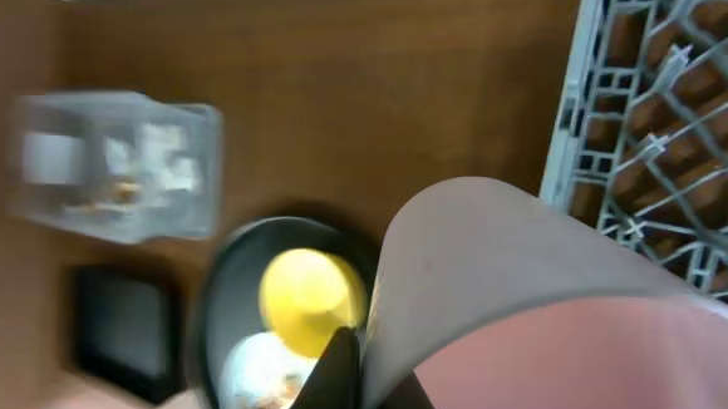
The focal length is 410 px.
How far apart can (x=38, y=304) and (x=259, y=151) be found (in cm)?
59.0

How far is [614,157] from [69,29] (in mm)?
992

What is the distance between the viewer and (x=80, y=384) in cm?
79.3

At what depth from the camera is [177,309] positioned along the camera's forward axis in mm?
640

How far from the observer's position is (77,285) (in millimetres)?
787

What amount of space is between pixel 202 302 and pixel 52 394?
0.497 metres

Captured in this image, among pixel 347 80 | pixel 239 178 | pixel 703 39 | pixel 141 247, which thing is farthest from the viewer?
pixel 141 247

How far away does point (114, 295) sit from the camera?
0.721 metres

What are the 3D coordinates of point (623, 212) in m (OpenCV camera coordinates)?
(0.209, 0.007, 0.327)

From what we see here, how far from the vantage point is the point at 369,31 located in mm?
461

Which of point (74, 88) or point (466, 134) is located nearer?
point (466, 134)

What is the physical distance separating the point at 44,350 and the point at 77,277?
0.511 feet

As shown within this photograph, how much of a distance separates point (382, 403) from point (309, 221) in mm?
432

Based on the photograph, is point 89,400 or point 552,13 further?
point 89,400

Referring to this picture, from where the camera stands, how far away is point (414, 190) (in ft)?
1.416

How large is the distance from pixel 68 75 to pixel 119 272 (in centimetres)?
42.6

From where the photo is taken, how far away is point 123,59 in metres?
0.724

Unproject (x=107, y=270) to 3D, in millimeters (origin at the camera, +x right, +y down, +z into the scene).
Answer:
(-467, 120, 736)

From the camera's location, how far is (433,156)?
421 millimetres

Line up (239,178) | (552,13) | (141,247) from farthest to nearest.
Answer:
1. (141,247)
2. (239,178)
3. (552,13)

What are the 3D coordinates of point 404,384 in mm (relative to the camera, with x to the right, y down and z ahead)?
(7, 29, 67)

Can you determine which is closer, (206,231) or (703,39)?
(703,39)

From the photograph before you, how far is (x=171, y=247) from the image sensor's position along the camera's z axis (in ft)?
2.133
